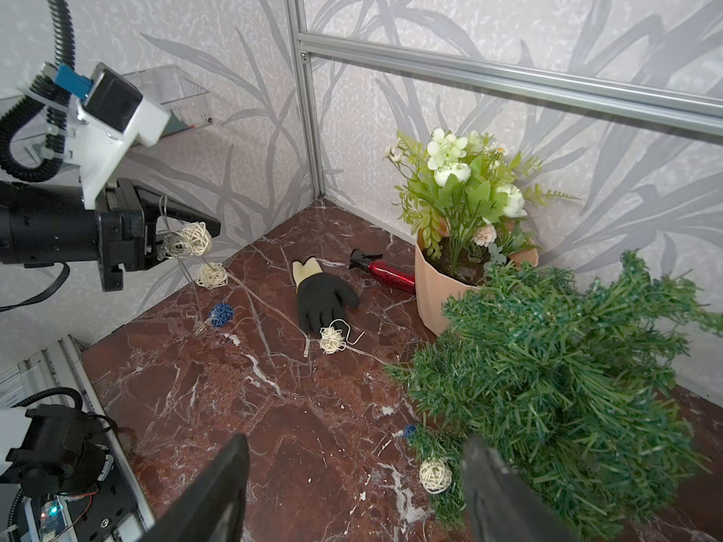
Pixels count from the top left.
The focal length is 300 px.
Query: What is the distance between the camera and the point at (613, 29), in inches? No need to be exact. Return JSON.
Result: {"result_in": 16}
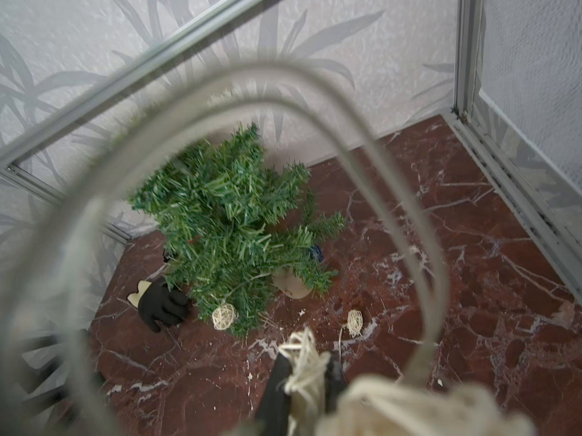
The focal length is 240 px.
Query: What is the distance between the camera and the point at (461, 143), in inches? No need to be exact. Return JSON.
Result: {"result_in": 21}
